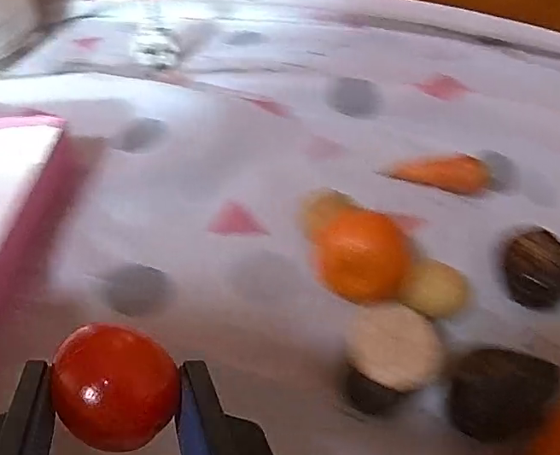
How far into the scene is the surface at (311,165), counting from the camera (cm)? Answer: 29.4
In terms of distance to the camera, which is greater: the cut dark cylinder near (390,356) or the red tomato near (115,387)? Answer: cut dark cylinder
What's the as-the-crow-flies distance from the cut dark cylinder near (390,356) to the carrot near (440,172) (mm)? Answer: 132
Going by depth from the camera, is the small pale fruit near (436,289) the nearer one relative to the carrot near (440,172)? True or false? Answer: True
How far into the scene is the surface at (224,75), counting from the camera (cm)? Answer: 34.5
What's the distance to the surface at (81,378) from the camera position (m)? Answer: 0.101
